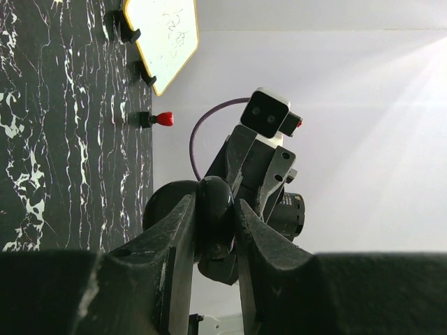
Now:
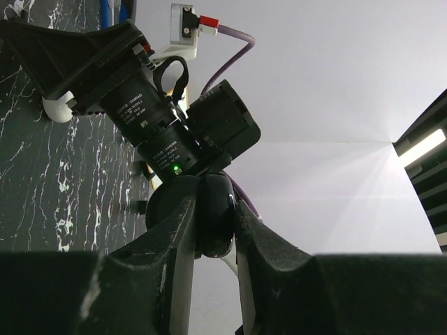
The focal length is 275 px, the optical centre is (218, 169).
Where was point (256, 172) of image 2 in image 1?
[279, 72]
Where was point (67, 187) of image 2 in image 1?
[20, 128]
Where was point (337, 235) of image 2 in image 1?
[366, 148]
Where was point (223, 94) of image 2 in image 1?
moved
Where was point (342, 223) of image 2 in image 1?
[374, 135]
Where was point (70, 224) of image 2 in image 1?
[40, 174]
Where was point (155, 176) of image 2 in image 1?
[157, 81]
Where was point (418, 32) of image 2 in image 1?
out of view
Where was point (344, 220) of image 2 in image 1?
[377, 132]
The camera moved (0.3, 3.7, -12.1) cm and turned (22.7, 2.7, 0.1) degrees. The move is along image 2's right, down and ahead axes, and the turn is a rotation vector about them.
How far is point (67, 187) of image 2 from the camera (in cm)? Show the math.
Same point in image 1: (20, 128)
Lens distortion: small
Corrected for the turn = (20, 128) rotated by (-22.7, -2.7, -0.1) degrees = (-5, 240)
Shift in x = -5 − 67 = -72 px
Pixels from centre = -5 − 218 = -223 px
Depth = (focal length × move right − pixels from centre × move ahead) / shift = (275 × 0.3 − (-223) × (-12.1)) / (-72) = (82.5 − 2698.3) / (-72) = -2615.8 / (-72) = 36.3 cm
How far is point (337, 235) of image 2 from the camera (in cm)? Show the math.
Same point in image 1: (366, 148)
Lens distortion: small
Corrected for the turn = (366, 148) rotated by (-22.7, -2.7, -0.1) degrees = (356, 259)
Shift in y = 259 − 235 = 24 px
Pixels from centre = 259 − 169 = 90 px
Depth = (focal length × move down − pixels from centre × move ahead) / shift = (275 × 3.7 − 90 × (-12.1)) / 24 = (1017.5 − (-1089)) / 24 = 2106.5 / 24 = 87.8 cm
